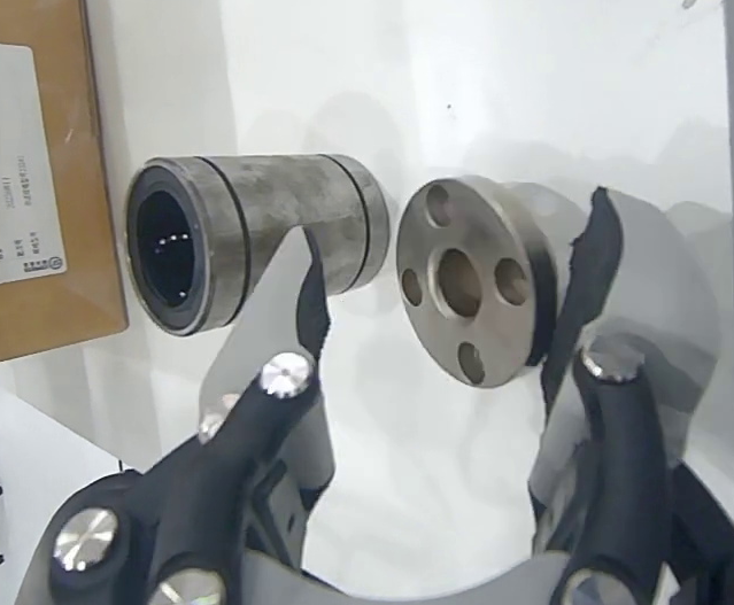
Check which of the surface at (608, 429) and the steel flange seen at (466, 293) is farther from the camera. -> steel flange seen at (466, 293)
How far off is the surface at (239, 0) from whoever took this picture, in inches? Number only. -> 9
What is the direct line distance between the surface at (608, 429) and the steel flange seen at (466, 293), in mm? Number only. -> 73
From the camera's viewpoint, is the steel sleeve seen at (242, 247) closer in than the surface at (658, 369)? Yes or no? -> no
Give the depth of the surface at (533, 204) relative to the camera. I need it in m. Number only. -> 0.15
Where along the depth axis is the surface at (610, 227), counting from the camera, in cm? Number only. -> 10
